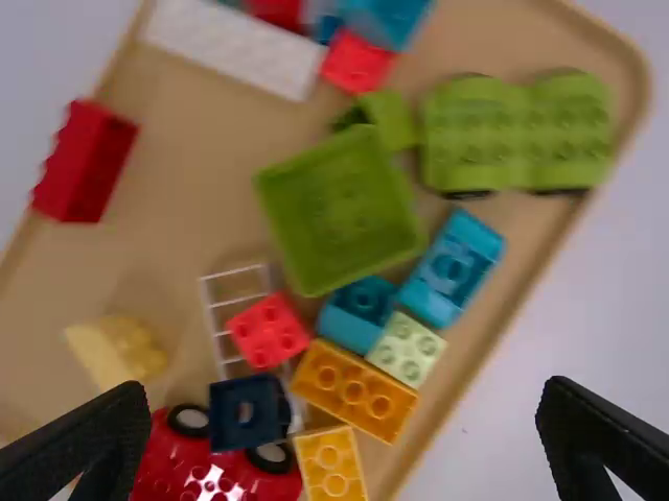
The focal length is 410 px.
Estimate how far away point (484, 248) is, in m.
0.209
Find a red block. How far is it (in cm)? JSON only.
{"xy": [85, 161], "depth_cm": 21.0}
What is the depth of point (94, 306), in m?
0.248
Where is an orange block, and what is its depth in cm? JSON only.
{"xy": [354, 390], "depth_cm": 22.0}
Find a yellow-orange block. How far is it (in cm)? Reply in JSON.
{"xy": [330, 466], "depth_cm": 22.3}
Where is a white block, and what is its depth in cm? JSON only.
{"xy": [234, 48], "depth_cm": 22.1}
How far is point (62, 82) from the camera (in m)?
0.243
